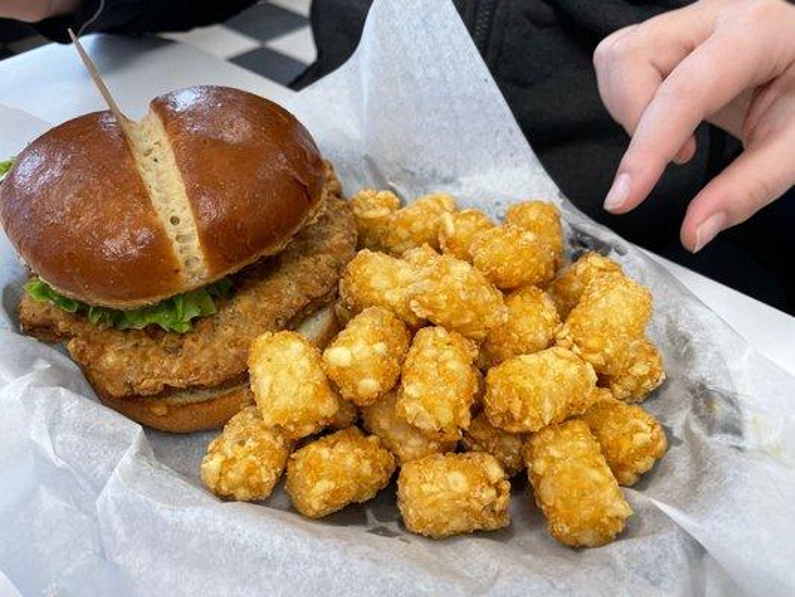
- What distance separates the green lettuce leaf at (140, 317) from the camera?
(A) 56.0 centimeters (B) 24.2 centimeters (C) 36.8 centimeters
- (C)
- How far is the point at (573, 499) from where the picture was taken?
(A) 20.5 centimeters (B) 32.7 centimeters
- (B)
- What's the range from the camera to the wooden toothpick?
(A) 35.7 centimeters (B) 65.4 centimeters
- (A)
- Distance, the golden fried tater tot at (574, 485) to the wooden toothpick at (99, 81)?
(A) 39.5 centimeters (B) 3.9 centimeters (C) 8.5 centimeters (D) 18.3 centimeters
- (D)
- How far is the golden fried tater tot at (574, 485) from where the picture was taken?
(A) 57.2 centimeters (B) 32.8 centimeters
- (B)
- The point at (172, 429) — depth?
(A) 58.6 centimeters (B) 23.8 centimeters (C) 37.3 centimeters
- (C)
